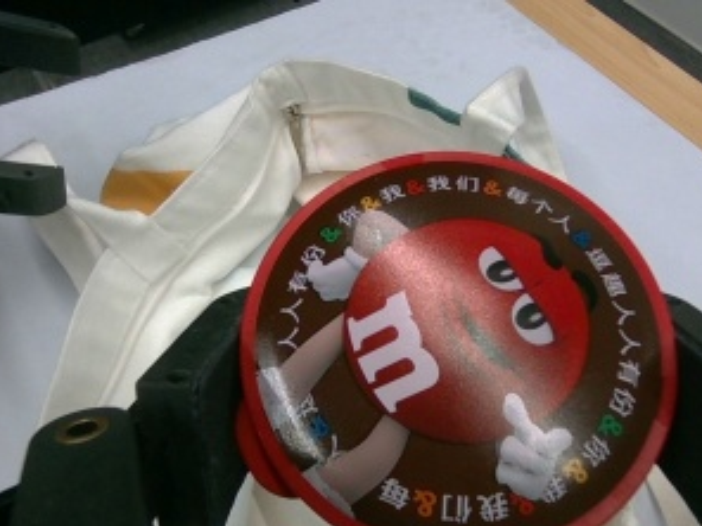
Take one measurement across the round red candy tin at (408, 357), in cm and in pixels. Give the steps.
Physical size ≈ 6.6 cm
Endpoints: (242, 353), (674, 365)
Apparent size = sqrt((674 - 242)^2 + (365 - 353)^2) = 432 px
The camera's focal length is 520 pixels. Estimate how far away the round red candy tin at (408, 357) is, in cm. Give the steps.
Distance from the camera = focal length * physical size / apparent size = 520 * 6.6 / 432 = 7.9 cm
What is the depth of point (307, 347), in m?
0.08
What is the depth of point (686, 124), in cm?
41.6
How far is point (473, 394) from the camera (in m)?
0.08
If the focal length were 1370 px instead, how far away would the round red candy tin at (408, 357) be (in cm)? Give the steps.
Distance from the camera = focal length * physical size / apparent size = 1370 * 6.6 / 432 = 20.9 cm
